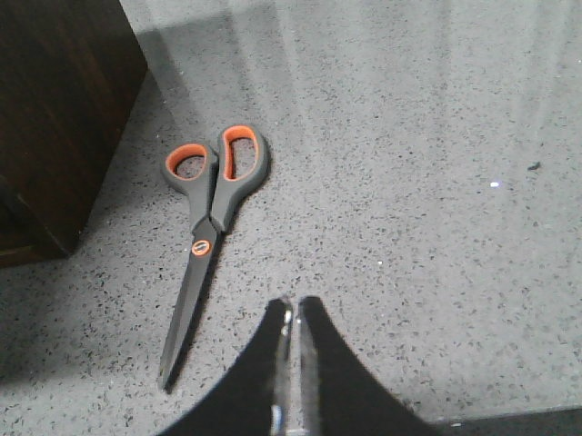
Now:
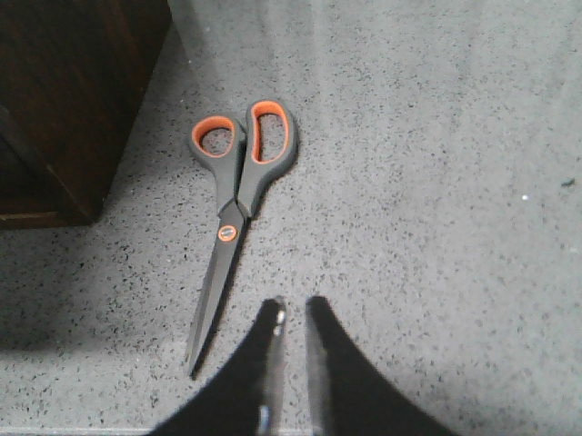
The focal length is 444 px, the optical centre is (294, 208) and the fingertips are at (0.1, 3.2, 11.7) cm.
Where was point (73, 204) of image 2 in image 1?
[48, 237]
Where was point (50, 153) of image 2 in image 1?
[20, 183]
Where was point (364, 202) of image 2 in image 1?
[336, 206]
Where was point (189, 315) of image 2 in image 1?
[164, 331]
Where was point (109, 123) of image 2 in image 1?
[84, 159]
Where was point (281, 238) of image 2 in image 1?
[255, 248]
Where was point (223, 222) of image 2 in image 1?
[196, 239]
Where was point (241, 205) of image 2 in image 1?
[214, 221]
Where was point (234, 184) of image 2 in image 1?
[206, 203]
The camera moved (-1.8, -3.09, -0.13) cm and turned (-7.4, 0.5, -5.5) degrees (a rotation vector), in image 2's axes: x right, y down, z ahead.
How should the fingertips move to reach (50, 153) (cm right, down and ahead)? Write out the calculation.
Match in image 1: (20, 183)
Lens distortion: small
With the camera's turn undone = (20, 183) rotated by (7.4, -0.5, 5.5) degrees = (16, 97)
Disparity in y = 97 − 153 = -56 px
Pixels from centre = 97 − 208 = -111 px
Depth = (focal length × move down − pixels from centre × move ahead) / disparity = (444 × (-3.09) − (-111) × (-0.13)) / (-56) = (-1371.96 − 14.43) / (-56) = -1386.39 / (-56) = 24.8 cm
Right of the camera = (x − centre x) × depth / focal length = (50 − 294) × 24.8 / 444 = -13.6 cm
Down from the camera = (y − centre y) × depth / focal length = (153 − 208) × 24.8 / 444 = -3.1 cm
From the fingertips = (right, down, depth) − fingertips = (-13.6, -3.1, 24.8) − (0.1, 3.2, 11.7) = (-13.7, -6.3, 13.1) cm
Would closing now pinch that exact spot? no
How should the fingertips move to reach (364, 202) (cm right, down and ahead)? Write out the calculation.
Match in image 1: (336, 206)
Lens distortion: small
With the camera's turn undone = (336, 206) rotated by (7.4, -0.5, 5.5) degrees = (335, 152)
Disparity in y = 152 − 202 = -50 px
Pixels from centre = 152 − 208 = -56 px
Depth = (focal length × move down − pixels from centre × move ahead) / disparity = (444 × (-3.09) − (-56) × (-0.13)) / (-50) = (-1371.96 − 7.28) / (-50) = -1379.24 / (-50) = 27.6 cm
Right of the camera = (x − centre x) × depth / focal length = (364 − 294) × 27.6 / 444 = 4.4 cm
Down from the camera = (y − centre y) × depth / focal length = (202 − 208) × 27.6 / 444 = -0.4 cm
From the fingertips = (right, down, depth) − fingertips = (4.4, -0.4, 27.6) − (0.1, 3.2, 11.7) = (4.3, -3.6, 15.9) cm
Would closing now pinch that exact spot? no
